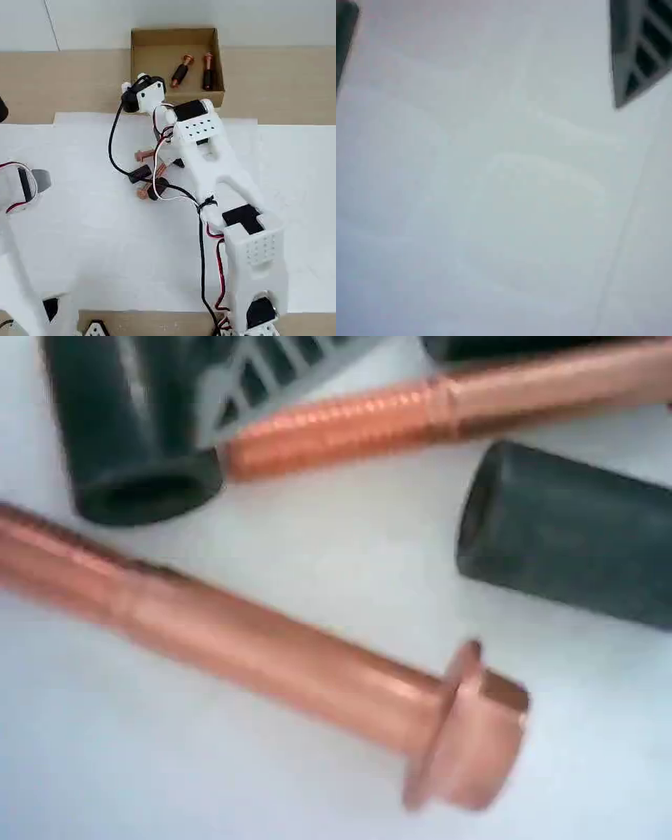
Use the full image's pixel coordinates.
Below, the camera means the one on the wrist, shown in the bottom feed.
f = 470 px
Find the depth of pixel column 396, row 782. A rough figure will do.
Roughly 7 in.
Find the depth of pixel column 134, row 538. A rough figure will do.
Roughly 6 in.
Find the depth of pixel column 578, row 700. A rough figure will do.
Roughly 7 in.
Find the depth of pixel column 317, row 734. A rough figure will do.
Roughly 7 in.
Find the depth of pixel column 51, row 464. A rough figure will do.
Roughly 5 in.
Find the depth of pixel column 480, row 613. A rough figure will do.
Roughly 6 in.
